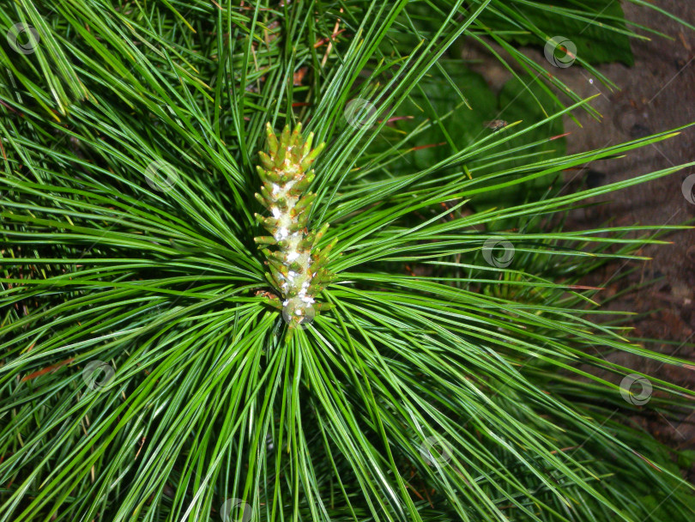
How wide should I open the fingers to get around the pine candle?
A. 5 cm
B. 3 cm
B
I want to know how far the pine candle is from the camera.
A. 20 cm
B. 29 cm
B
